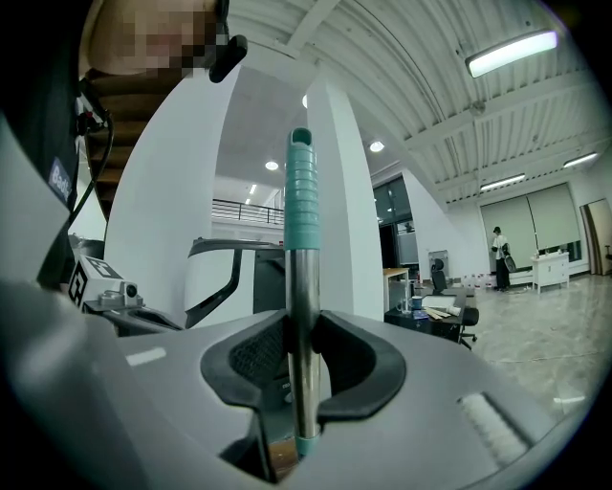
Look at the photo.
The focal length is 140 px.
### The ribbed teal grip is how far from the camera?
9.7 centimeters.

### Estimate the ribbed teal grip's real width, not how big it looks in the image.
2.3 centimeters.

